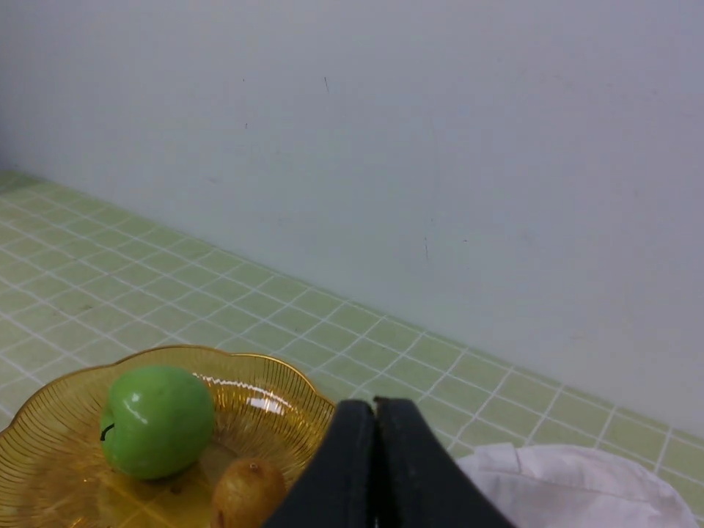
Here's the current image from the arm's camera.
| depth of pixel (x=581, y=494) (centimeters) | 40 |
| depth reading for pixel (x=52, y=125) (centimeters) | 76 |
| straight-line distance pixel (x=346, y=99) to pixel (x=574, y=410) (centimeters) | 32 |
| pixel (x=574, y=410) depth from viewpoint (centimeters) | 55 |
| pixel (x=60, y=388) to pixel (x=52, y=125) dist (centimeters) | 43 |
